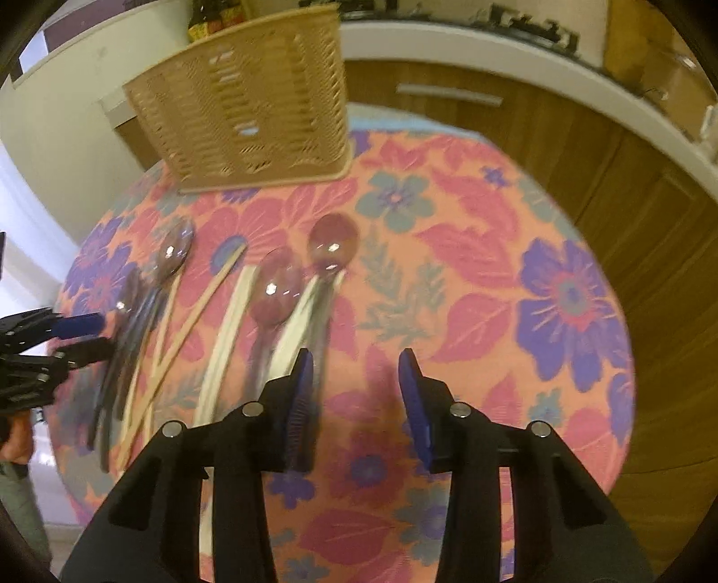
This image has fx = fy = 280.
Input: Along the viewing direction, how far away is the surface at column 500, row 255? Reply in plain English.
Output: Seen from the camera, the surface at column 500, row 255 lies at a depth of 6.9 inches.
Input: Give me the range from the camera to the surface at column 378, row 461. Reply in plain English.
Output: From the viewpoint of this photo, the surface at column 378, row 461 is 4.9 inches away.
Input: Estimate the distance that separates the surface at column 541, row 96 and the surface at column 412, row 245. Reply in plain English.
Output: The Euclidean distance from the surface at column 541, row 96 to the surface at column 412, row 245 measures 12.9 inches.
